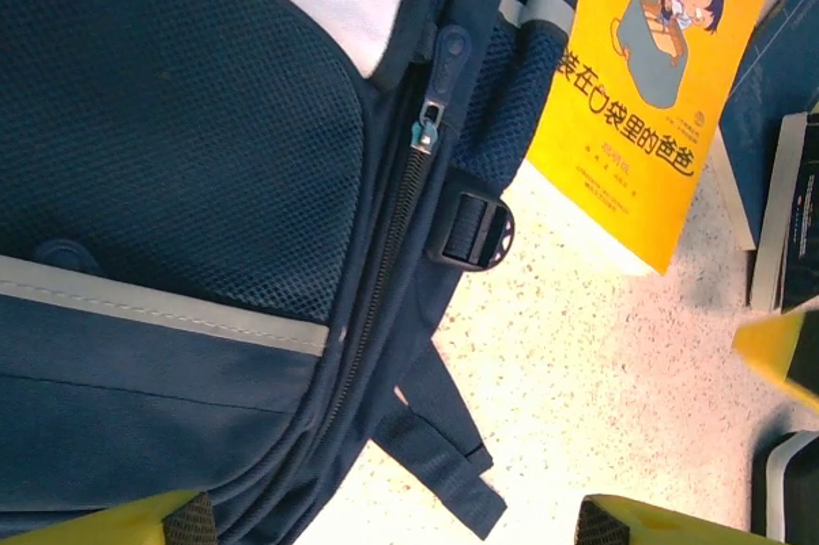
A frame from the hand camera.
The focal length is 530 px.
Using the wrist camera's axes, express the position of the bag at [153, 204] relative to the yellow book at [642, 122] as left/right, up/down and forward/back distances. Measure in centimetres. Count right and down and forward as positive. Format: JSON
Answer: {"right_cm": -20.7, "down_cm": 8.3, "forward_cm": -16.1}
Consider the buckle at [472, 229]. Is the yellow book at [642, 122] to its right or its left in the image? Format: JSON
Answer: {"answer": "right"}
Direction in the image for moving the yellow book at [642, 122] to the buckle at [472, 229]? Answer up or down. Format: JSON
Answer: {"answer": "down"}
